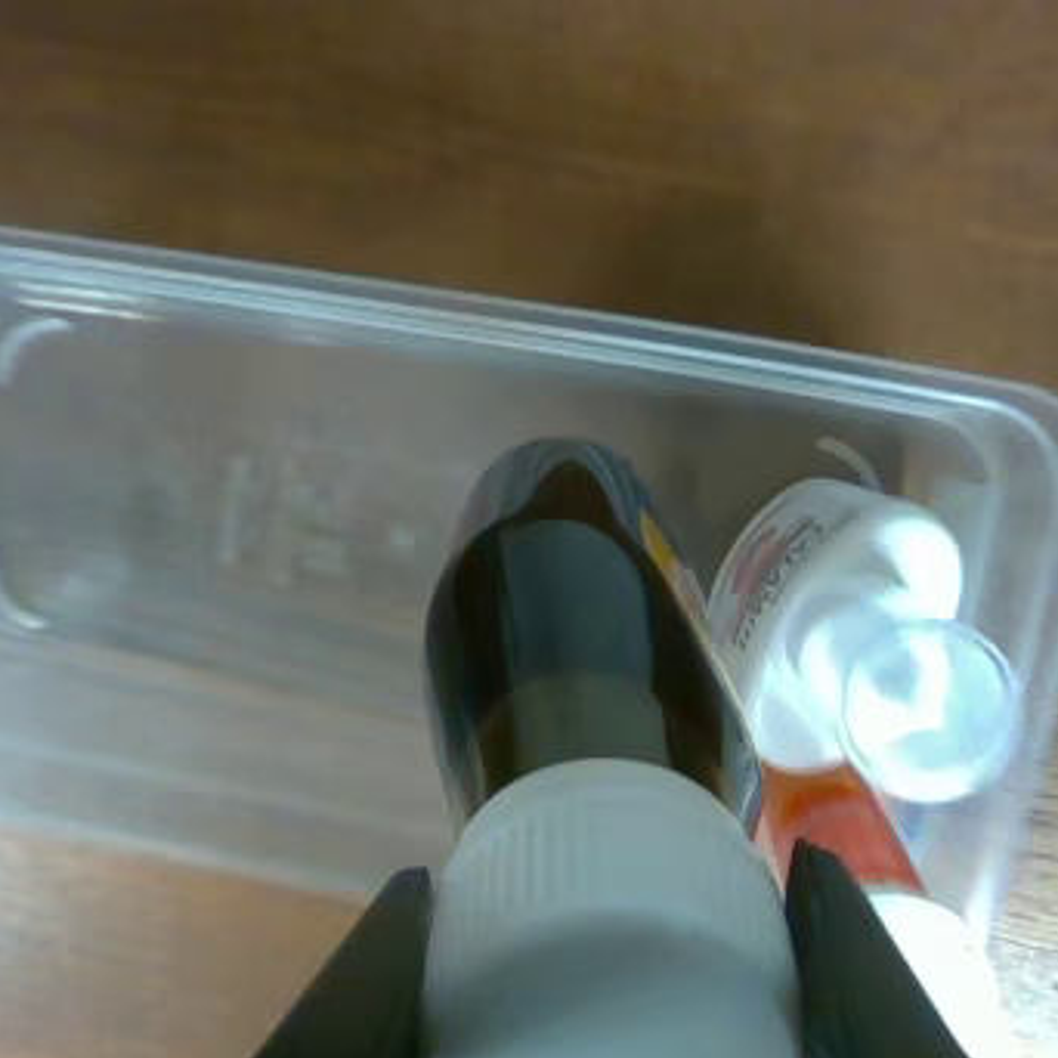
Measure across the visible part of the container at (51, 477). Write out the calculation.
Physical span ~ 19.9 cm
Edges: (295, 884), (384, 284)
Apparent span = sqrt((384 - 295)**2 + (884 - 284)**2) = 607 px
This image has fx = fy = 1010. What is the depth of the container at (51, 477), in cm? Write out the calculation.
Depth = focal length * physical span / apparent span = 1010 * 19.9 / 607 = 33.1 cm
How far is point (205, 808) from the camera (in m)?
0.337
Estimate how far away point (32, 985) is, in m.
0.353
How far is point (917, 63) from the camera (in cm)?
28.4
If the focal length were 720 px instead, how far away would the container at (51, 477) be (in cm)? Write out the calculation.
Depth = focal length * physical span / apparent span = 720 * 19.9 / 607 = 23.6 cm
